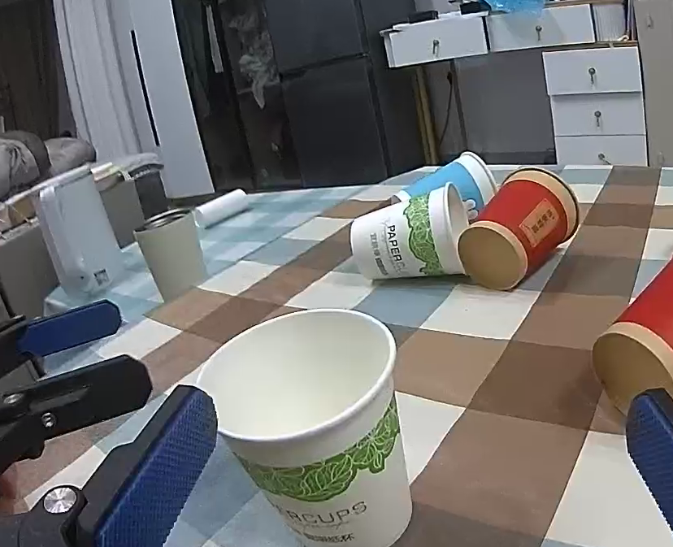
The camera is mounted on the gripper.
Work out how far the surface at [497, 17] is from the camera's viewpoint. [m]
Approximately 1.552 meters.
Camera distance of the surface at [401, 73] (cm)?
Around 209.6 centimeters.
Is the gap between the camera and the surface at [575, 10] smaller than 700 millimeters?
No.
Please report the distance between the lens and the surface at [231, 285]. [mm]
Approximately 487 millimeters.
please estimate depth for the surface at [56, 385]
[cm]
Maybe 14.5 centimeters.
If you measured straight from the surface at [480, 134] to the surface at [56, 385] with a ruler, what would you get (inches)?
About 91.5 inches.
